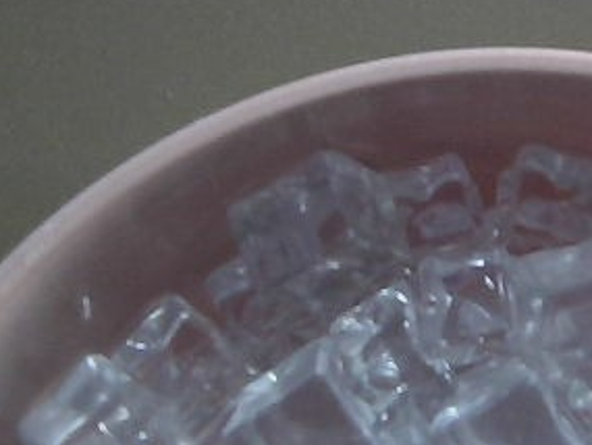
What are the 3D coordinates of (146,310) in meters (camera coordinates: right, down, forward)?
(-0.028, 0.016, 0.190)

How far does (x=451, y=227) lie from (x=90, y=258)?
0.068 m

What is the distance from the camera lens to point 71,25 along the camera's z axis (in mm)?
247

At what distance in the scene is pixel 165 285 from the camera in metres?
0.188

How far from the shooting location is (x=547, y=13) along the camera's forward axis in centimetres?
23.4

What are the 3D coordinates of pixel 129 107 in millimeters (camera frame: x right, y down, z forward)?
(-41, -29, 246)

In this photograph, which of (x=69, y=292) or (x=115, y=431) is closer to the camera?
(x=69, y=292)

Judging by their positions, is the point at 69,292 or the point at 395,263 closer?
the point at 69,292

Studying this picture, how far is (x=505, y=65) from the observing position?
139mm

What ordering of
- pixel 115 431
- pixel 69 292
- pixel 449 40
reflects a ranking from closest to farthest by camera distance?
1. pixel 69 292
2. pixel 115 431
3. pixel 449 40

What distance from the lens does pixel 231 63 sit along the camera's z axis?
0.243 m

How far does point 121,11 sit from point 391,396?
0.404 ft

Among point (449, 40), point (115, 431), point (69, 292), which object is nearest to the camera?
point (69, 292)

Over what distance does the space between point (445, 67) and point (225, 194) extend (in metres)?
0.050

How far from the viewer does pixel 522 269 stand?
179 millimetres

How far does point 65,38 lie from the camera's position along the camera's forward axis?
24.7cm

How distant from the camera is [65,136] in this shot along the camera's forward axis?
0.814 ft

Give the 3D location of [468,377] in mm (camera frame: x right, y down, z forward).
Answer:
(32, 28, 177)

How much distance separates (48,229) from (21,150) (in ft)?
0.368

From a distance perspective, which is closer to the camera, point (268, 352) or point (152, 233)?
point (152, 233)

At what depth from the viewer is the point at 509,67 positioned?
0.454ft

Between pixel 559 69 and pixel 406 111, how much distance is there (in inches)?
1.14

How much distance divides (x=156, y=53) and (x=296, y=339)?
9.1 cm
